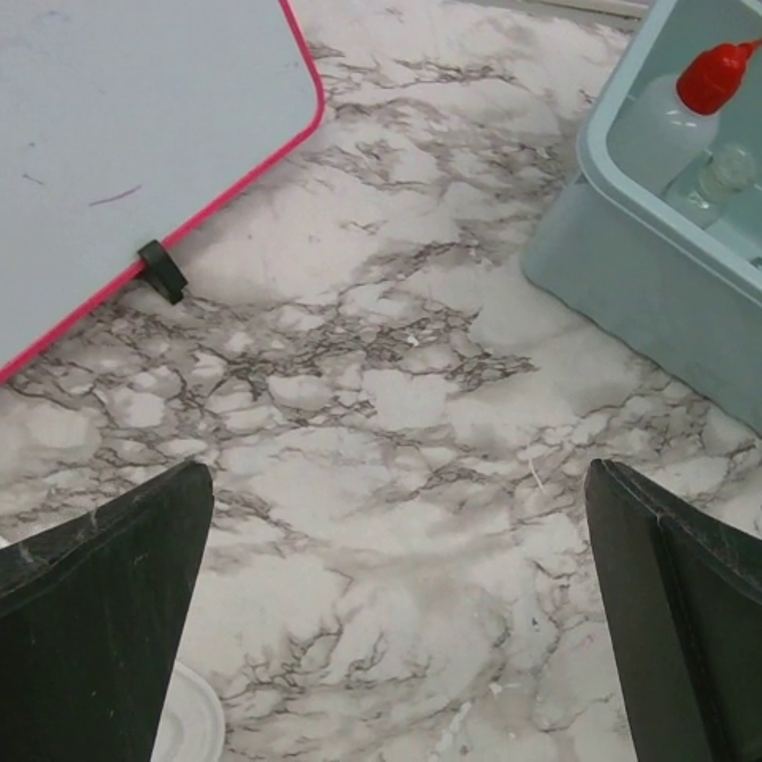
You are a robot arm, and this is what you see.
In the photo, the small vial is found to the right of the gripper.
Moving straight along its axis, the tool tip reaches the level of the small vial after 34.0cm.
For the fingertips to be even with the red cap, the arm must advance 34.0cm.
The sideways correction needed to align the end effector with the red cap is 18.3cm right.
